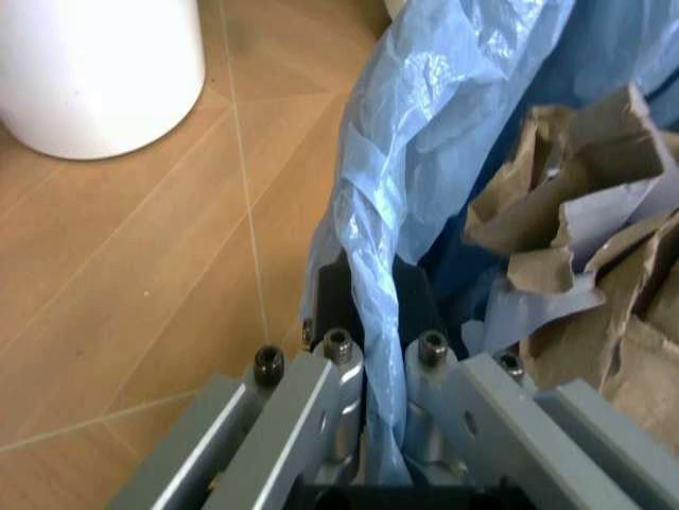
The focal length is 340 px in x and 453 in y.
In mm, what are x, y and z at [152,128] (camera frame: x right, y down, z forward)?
(-299, -157, 540)

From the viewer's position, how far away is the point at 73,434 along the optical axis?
1.221ft

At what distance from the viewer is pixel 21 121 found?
1.561ft

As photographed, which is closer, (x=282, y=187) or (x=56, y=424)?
(x=56, y=424)

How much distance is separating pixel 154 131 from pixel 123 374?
296 millimetres

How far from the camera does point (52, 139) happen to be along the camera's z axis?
49.3cm

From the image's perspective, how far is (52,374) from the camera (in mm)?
394

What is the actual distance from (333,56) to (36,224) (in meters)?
0.57

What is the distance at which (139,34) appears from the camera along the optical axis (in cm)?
45.4

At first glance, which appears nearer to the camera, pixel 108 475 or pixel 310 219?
pixel 108 475

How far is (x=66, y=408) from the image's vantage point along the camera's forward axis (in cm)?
38.1

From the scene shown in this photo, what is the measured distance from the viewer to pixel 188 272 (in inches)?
18.56

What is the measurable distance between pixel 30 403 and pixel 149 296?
0.15 metres

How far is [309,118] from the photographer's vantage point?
637 mm

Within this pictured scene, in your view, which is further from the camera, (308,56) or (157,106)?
(308,56)

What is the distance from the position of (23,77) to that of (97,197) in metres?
0.14

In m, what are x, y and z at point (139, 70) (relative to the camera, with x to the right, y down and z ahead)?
(-0.284, -0.201, 0.478)

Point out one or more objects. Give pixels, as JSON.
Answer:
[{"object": "bin", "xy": [573, 243]}]
